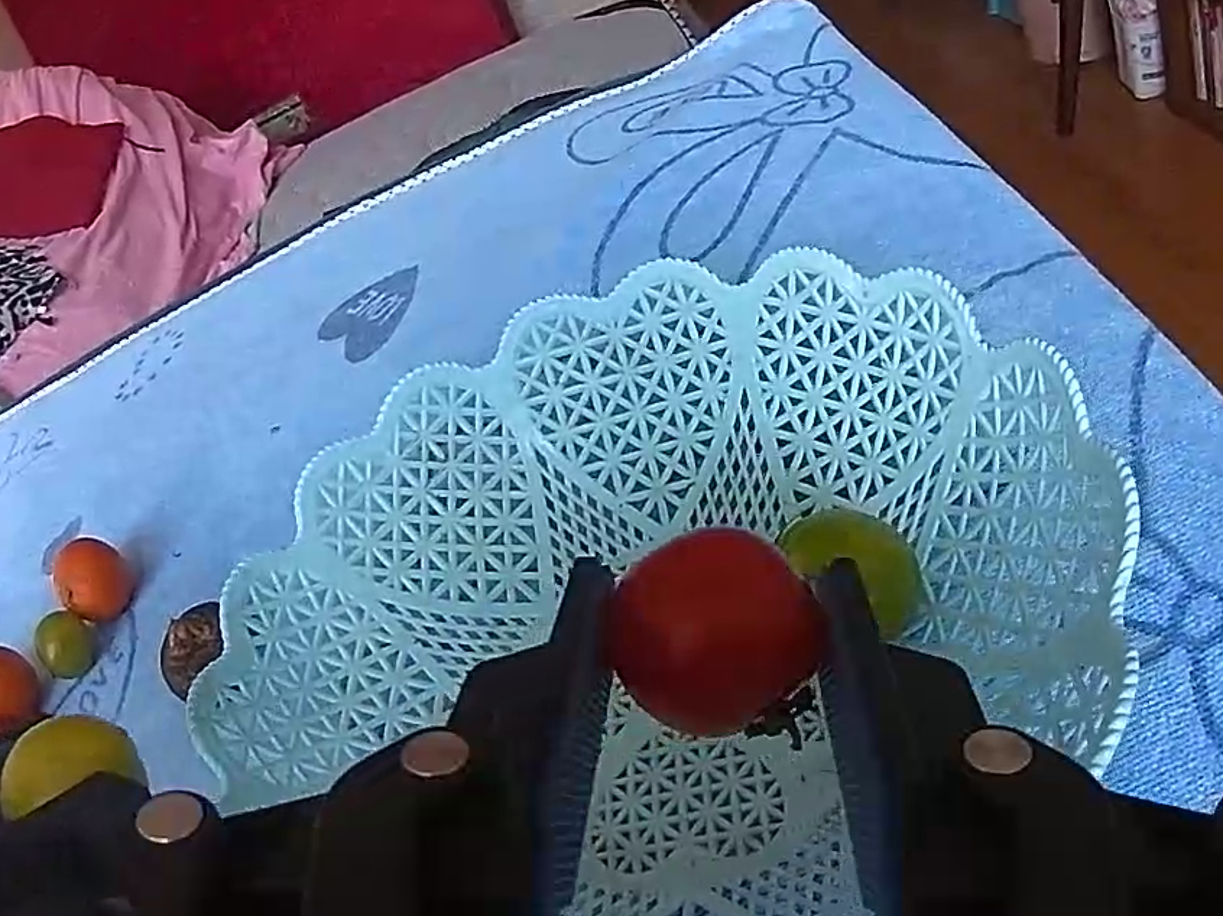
Along the camera's depth axis, is the white lattice plastic basket seen at <672, 405> closer or farther than the red tomato seen at <713, 627>?
=> farther
When the red tomato seen at <713, 627> is moved to the white lattice plastic basket seen at <672, 405>, is the motion up or down in the image?
=> up
Is the red tomato seen at <713, 627> narrow enough relative to a 10 mm gripper opening? Write 1 for yes and 0 for no.
=> 0
